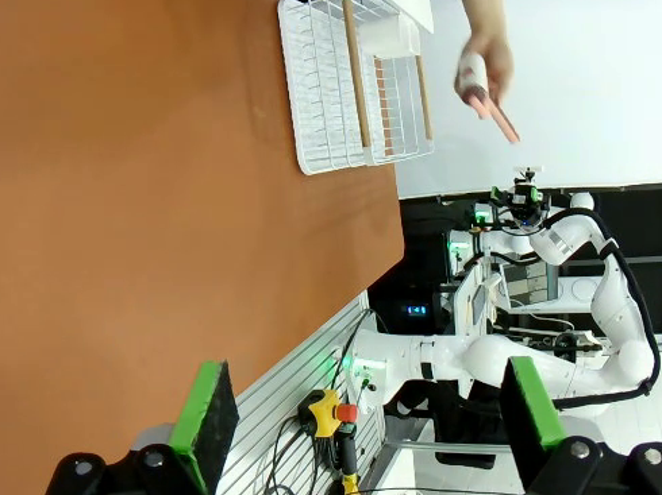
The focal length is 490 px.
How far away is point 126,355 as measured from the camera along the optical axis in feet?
1.521

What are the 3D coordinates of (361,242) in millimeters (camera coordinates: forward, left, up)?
(1045, -65, 11)

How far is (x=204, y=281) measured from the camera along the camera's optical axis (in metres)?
0.587

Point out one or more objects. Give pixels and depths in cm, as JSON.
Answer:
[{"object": "table", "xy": [108, 174], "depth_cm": 45.5}, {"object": "rack", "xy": [357, 72], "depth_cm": 72.6}]

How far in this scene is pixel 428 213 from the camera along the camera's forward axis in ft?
7.564

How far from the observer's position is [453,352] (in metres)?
1.094

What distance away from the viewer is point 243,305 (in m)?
0.657

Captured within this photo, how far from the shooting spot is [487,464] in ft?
9.573

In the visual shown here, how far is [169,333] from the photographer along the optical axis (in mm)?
524

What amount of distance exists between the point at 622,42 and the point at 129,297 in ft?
6.659

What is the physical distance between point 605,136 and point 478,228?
79.1cm

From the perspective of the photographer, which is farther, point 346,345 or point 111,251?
point 346,345

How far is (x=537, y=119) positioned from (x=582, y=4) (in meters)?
0.543

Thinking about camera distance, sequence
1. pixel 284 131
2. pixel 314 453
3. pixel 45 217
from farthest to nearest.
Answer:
pixel 314 453, pixel 284 131, pixel 45 217

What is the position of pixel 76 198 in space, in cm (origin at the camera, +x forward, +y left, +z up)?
(41.9, 24.1, 4.4)

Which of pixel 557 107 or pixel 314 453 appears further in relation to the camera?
pixel 557 107

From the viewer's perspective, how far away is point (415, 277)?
7.804 feet

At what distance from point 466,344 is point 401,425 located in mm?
2093
